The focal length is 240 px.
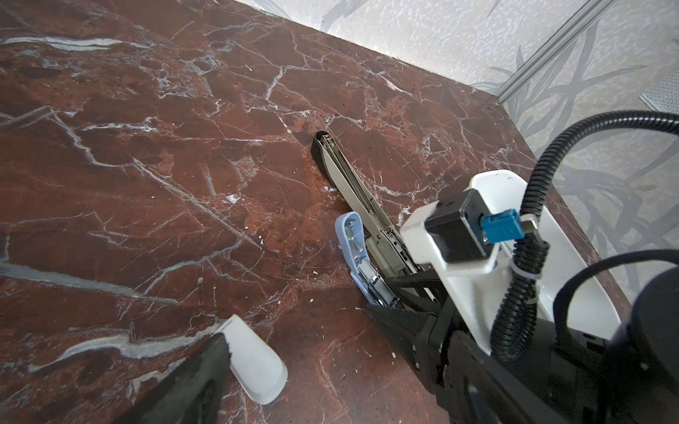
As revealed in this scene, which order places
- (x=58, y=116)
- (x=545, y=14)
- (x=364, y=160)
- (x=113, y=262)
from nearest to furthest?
(x=113, y=262) → (x=58, y=116) → (x=364, y=160) → (x=545, y=14)

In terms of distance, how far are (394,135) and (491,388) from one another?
1.257ft

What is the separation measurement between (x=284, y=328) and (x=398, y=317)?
0.099 metres

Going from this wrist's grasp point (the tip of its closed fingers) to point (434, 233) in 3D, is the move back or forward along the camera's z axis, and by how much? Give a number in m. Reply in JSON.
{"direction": "forward", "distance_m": 0.042}

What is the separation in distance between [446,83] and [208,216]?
2.065 feet

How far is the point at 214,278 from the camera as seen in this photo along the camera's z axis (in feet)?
0.671

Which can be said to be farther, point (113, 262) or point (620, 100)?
point (620, 100)

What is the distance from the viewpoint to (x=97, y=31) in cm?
26.6

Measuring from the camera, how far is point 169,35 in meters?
0.306

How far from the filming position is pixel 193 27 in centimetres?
32.9

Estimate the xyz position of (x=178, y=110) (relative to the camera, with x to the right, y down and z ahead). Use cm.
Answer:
(-17.6, -10.4, 26.2)

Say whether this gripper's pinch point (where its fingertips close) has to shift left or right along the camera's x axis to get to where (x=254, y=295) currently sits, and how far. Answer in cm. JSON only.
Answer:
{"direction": "left", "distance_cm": 7.3}

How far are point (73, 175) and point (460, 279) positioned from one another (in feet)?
0.999

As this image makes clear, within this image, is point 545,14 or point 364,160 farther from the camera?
point 545,14

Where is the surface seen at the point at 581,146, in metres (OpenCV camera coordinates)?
(0.618, -0.154, 0.604)

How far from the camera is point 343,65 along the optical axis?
0.443 meters

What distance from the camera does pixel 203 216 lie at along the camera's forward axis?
0.224 metres

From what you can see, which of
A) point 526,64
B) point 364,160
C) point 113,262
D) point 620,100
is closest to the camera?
point 113,262

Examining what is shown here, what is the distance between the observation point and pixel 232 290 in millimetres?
206

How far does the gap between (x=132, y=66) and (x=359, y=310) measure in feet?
1.149

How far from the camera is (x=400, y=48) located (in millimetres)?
571

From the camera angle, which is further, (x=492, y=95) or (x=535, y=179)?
(x=492, y=95)

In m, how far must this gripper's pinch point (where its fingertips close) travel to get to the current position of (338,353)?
0.142

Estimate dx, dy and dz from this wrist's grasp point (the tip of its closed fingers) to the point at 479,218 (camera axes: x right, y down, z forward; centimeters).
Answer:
(8.0, -4.7, 3.9)

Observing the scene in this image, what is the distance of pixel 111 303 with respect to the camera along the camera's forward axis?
0.171 m

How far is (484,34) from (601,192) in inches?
18.02

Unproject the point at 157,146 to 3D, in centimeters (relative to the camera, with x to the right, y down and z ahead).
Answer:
(-17.9, -6.0, 23.6)
